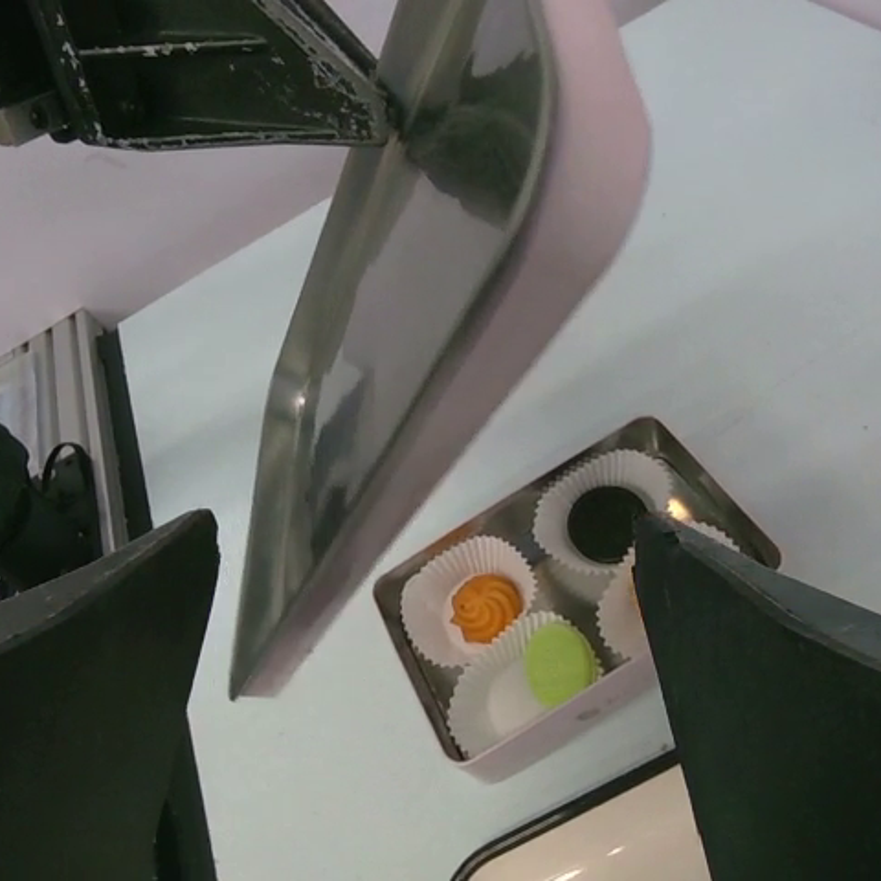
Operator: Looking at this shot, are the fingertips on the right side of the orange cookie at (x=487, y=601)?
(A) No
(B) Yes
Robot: (A)
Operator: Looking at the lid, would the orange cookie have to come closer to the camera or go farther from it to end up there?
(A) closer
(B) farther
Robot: (A)
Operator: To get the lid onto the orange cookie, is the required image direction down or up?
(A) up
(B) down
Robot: (B)
